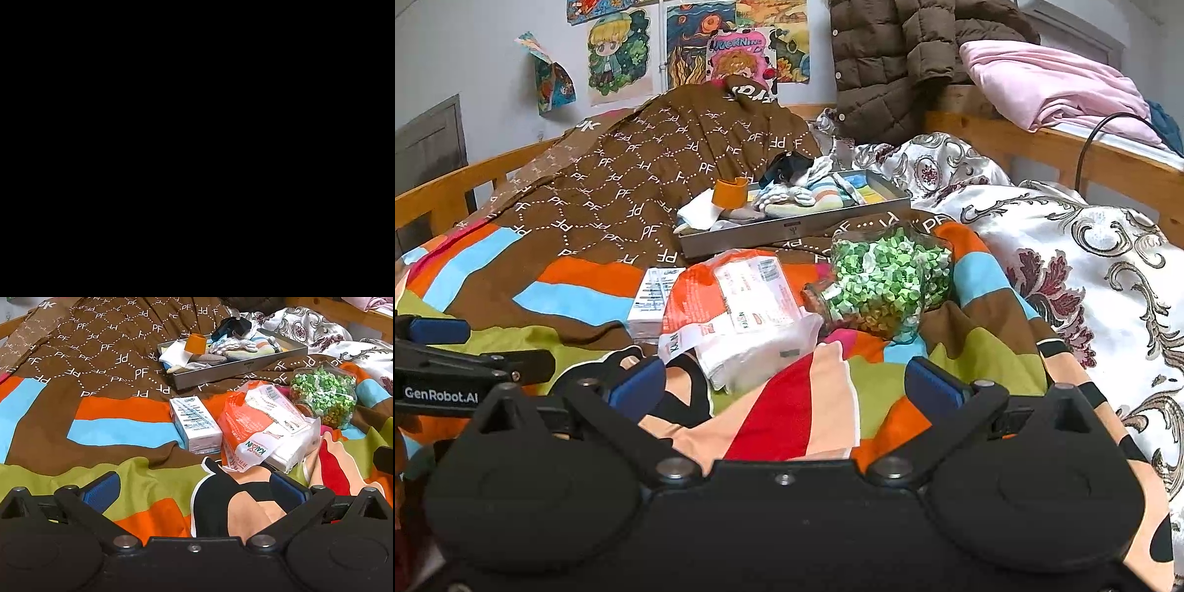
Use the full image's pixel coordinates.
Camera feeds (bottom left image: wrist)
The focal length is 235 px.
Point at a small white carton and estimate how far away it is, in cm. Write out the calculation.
Location: (195, 423)
Edge pixels: (178, 432), (212, 417)
Apparent size = √((212 - 178)² + (432 - 417)²) = 37 px
Physical size ≈ 5.8 cm
Distance = focal length × physical size / apparent size = 235 × 5.8 / 37 = 36.8 cm
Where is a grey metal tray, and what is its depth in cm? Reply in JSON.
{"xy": [242, 367], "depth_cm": 51.7}
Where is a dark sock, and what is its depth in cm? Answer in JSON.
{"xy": [231, 325], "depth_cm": 54.5}
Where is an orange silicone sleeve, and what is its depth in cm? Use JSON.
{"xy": [196, 344], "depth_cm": 53.8}
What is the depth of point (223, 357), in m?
0.53
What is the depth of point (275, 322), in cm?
78.1
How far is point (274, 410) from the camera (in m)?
0.33
